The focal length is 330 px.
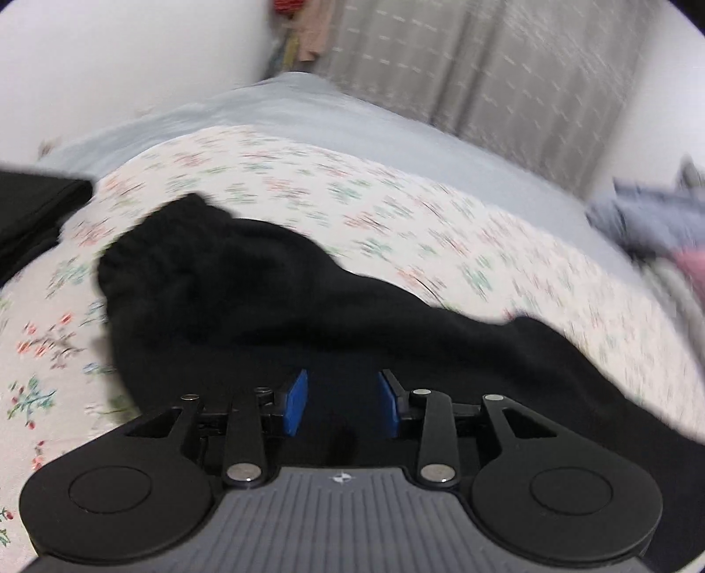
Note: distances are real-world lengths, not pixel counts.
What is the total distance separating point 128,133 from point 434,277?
52.5cm

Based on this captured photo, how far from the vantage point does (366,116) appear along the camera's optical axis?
2.936ft

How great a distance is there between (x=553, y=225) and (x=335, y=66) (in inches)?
74.29

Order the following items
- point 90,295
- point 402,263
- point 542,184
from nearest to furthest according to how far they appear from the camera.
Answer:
point 90,295 < point 402,263 < point 542,184

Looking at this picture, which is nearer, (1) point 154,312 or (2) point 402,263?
(1) point 154,312

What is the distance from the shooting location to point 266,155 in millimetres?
457

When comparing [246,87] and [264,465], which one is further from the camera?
[246,87]

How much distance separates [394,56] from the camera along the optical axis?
167.4 centimetres

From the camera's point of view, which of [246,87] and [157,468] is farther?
[246,87]

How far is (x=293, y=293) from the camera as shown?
182mm

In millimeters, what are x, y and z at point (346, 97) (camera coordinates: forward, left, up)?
(1072, -16, 766)

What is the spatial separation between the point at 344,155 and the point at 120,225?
40.5 centimetres

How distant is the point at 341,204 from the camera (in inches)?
15.71

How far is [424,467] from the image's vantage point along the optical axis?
6.0 cm

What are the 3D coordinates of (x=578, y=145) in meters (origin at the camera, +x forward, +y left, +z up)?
(1.675, -1.661, 1.093)

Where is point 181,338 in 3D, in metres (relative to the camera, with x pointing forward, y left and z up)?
(0.163, 0.087, -0.020)

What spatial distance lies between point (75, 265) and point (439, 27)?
89.38 inches

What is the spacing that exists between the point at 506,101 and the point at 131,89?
6.996 ft

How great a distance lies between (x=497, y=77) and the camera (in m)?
1.595

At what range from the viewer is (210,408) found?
9.1cm

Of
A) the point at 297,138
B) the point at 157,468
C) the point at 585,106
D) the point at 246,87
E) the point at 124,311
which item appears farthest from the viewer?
the point at 585,106

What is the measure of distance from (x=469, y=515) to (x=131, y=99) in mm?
1517

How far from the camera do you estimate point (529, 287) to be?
38.3 centimetres
